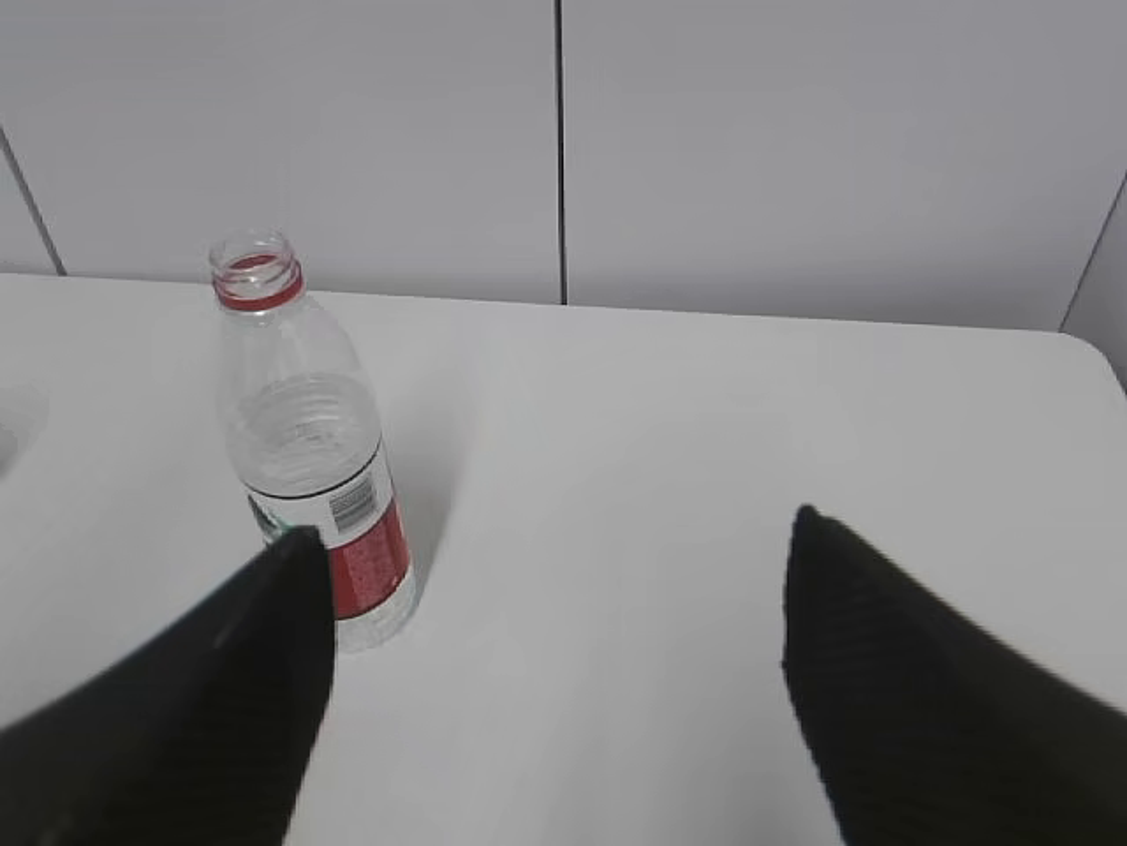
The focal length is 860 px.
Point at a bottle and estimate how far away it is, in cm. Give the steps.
Position in the image: (319, 450)
Edge pixels: (233, 463), (380, 418)
Size in pixels = √((380 - 233)² + (463 - 418)²) = 154 px
Physical size ≈ 6.1 cm
Depth = focal length · physical size / size in pixels = 860 · 6.1 / 154 = 34.1 cm
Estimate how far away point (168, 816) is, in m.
0.072
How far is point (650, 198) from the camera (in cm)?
61.9
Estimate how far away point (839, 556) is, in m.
0.105
